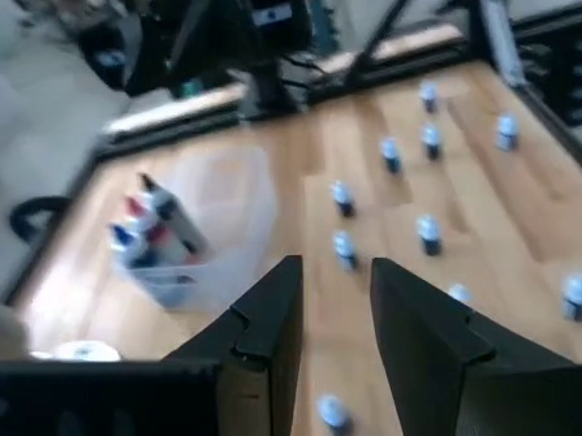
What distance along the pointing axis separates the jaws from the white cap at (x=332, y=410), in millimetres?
The white cap at (x=332, y=410): 147 millimetres.
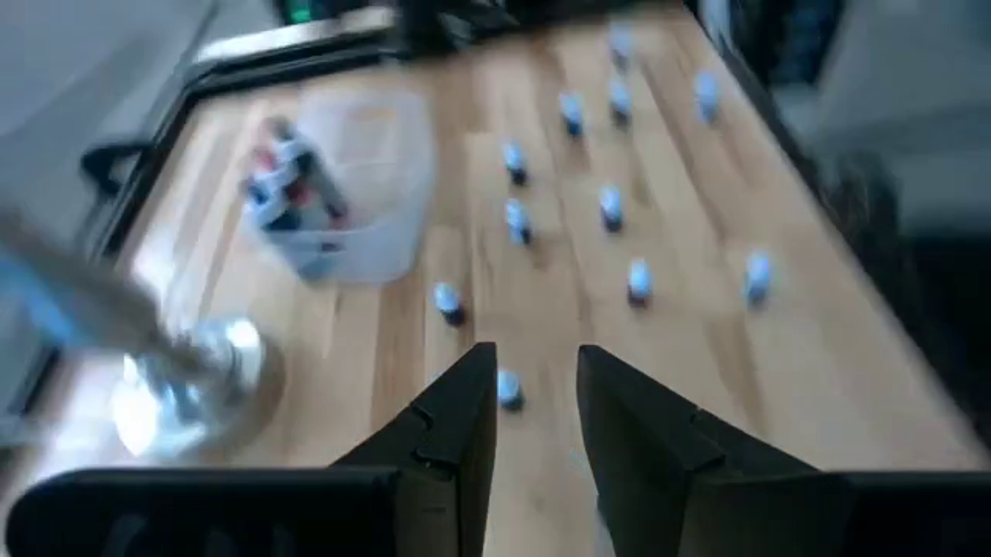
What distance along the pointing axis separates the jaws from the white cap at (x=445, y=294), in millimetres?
The white cap at (x=445, y=294): 290 millimetres.
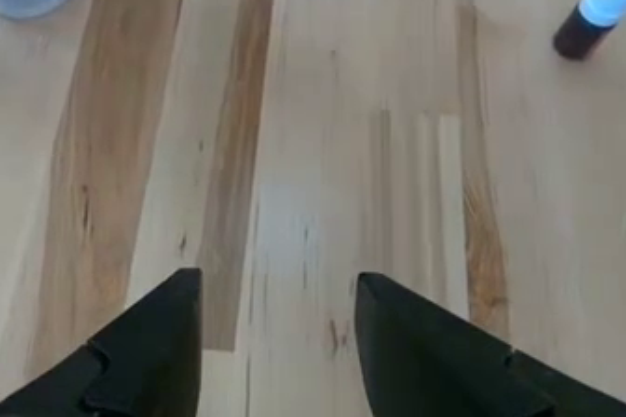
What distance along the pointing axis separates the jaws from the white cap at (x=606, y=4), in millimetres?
The white cap at (x=606, y=4): 172 millimetres.
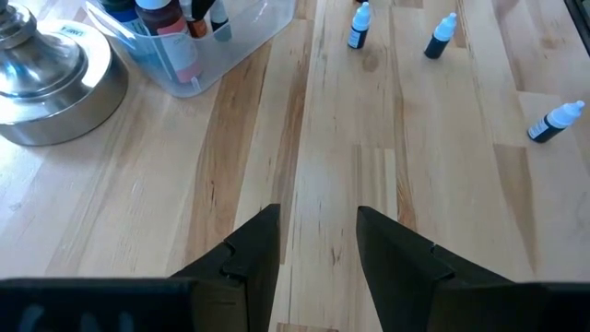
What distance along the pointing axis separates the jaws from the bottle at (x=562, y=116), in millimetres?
The bottle at (x=562, y=116): 162 millimetres.
